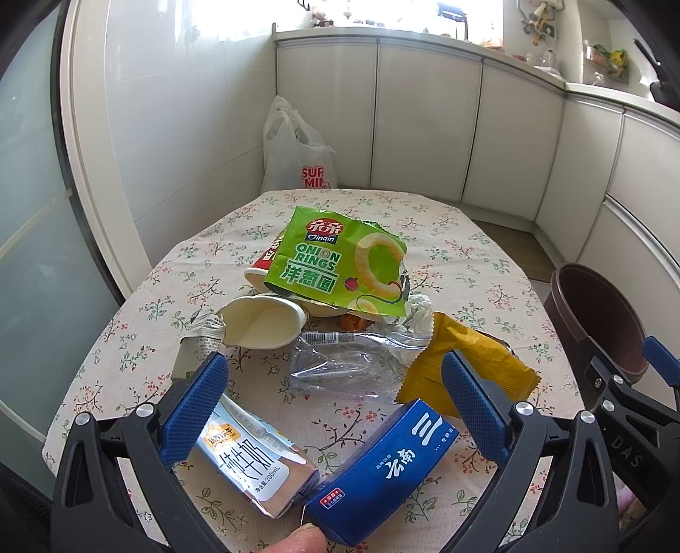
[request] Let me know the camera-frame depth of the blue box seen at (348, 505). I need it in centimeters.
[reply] The camera is 10.7 centimeters from the blue box seen at (348, 505).
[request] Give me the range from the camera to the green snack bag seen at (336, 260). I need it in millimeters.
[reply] Looks like 244 millimeters.
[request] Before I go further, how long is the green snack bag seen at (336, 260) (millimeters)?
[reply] Roughly 132 millimeters.
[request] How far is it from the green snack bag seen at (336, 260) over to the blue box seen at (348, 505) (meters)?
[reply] It's about 0.200 meters.
